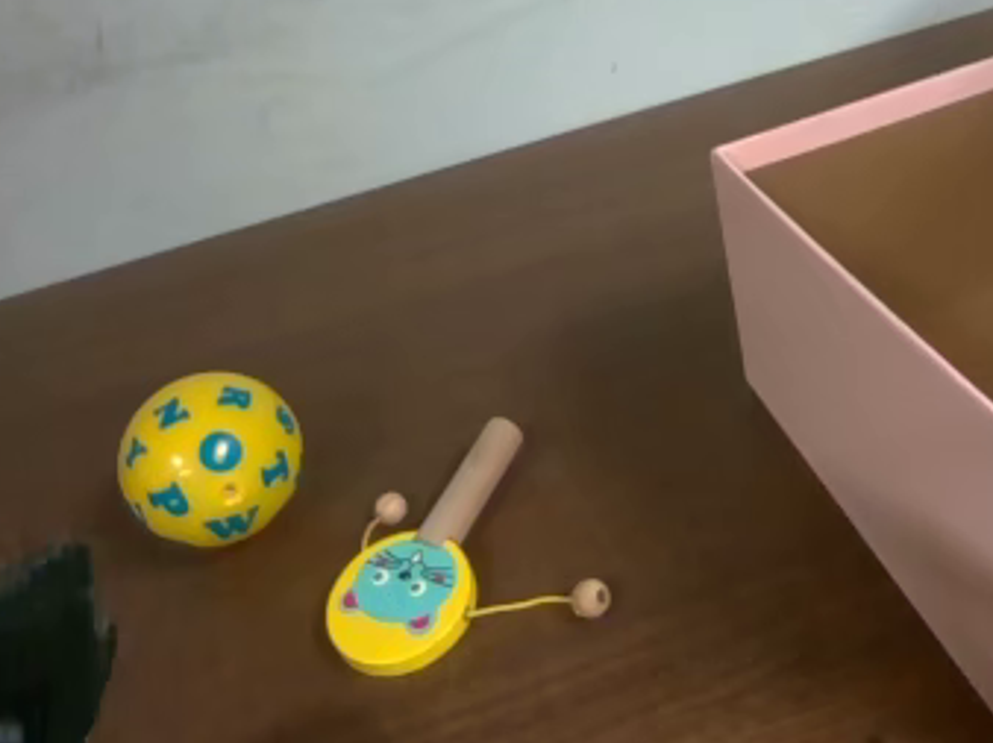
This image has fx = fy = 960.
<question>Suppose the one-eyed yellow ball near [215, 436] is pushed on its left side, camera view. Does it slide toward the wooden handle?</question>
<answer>Yes</answer>
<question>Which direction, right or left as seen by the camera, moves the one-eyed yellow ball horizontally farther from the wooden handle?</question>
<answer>Left</answer>
